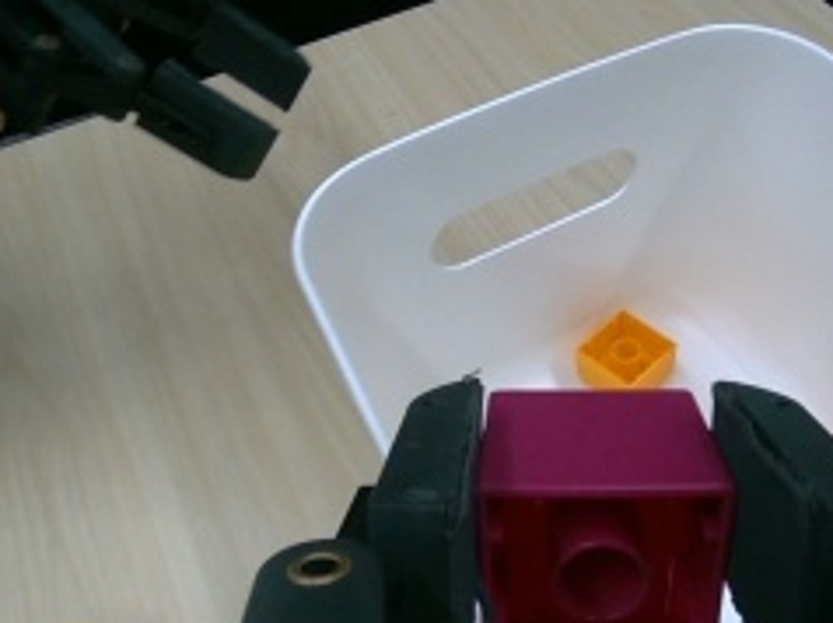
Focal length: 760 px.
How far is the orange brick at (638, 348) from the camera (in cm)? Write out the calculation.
True size ≈ 4.3 cm
Endpoints: (575, 348), (677, 348)
Size in the image = 677 - 575 = 102 px
Distance from the camera = focal length × true size / size in the image = 760 × 4.3 / 102 = 32.0 cm
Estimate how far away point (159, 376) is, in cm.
35.5
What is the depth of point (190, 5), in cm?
27.4
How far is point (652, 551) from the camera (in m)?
0.094
